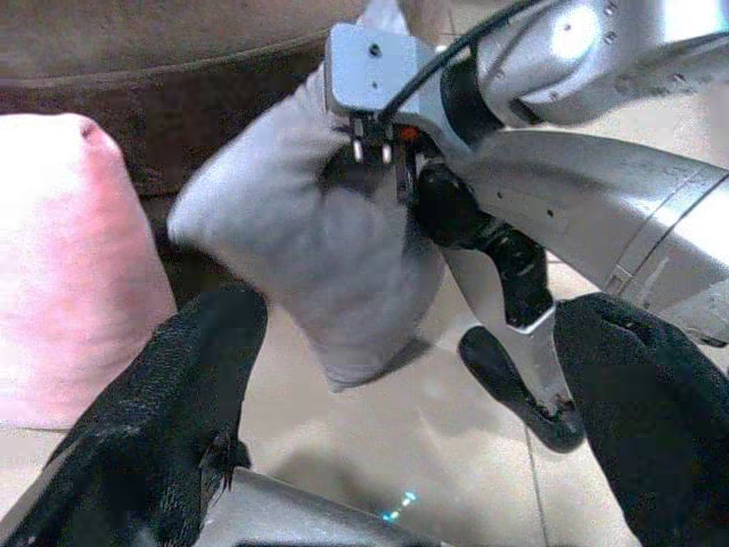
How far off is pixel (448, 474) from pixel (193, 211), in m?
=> approx 0.453 m
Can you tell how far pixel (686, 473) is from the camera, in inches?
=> Roughly 2.6 in.
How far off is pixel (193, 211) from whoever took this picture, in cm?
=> Around 36.2 cm.
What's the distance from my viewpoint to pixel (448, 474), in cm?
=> Its depth is about 59.3 cm.
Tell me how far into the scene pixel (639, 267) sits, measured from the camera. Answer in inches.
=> Somewhere near 10.9 in.
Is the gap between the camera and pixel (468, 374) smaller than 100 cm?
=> Yes
